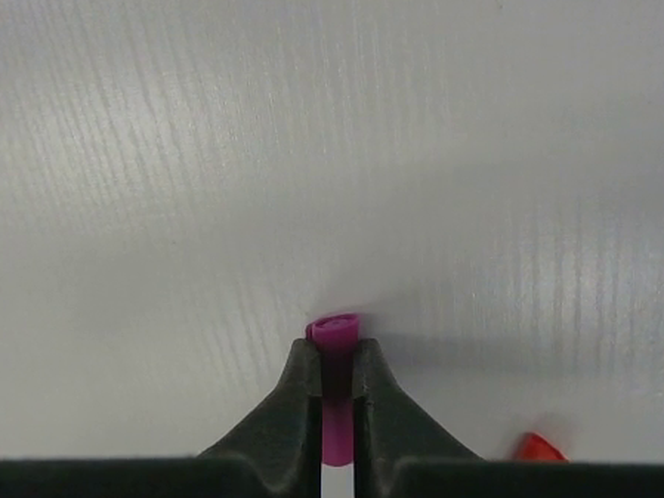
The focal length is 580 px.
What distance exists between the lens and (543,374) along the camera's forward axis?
146mm

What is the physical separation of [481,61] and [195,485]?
4.49 inches

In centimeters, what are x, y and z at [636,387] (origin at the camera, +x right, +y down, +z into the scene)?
(7.8, 3.6, 14.4)

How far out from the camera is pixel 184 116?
0.137m

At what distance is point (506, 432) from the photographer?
0.500 ft

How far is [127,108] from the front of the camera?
13.8cm

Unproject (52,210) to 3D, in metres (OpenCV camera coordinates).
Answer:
(-0.070, -0.010, 0.148)

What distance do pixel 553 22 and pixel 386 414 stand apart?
0.087m

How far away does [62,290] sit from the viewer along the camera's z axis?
0.155m

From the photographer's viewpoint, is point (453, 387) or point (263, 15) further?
point (453, 387)

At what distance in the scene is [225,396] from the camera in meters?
0.159

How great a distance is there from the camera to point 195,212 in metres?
0.144

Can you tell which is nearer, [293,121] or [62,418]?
[293,121]

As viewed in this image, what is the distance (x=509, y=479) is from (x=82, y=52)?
13.5 centimetres

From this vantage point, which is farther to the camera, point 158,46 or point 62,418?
point 62,418

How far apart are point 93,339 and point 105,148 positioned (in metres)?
0.053

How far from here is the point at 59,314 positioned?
15.7 centimetres

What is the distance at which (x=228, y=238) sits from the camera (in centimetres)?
14.5

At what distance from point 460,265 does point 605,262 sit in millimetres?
34

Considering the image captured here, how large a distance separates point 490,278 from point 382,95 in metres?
0.050

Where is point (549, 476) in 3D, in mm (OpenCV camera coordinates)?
(13, 13, 33)
